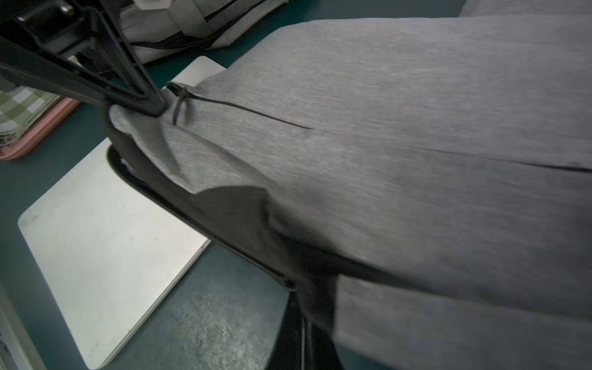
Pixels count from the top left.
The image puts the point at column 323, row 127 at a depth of 159 mm.
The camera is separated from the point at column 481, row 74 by 176 mm.
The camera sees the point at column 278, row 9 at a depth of 376 mm.
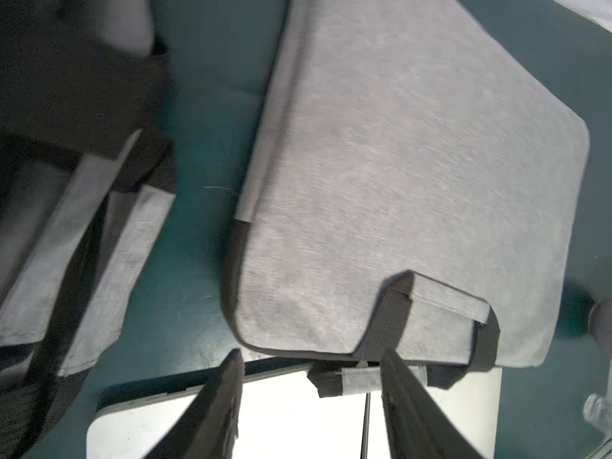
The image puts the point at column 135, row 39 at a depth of 128 mm.
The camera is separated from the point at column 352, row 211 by 183 mm.
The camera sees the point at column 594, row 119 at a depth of 371 mm.
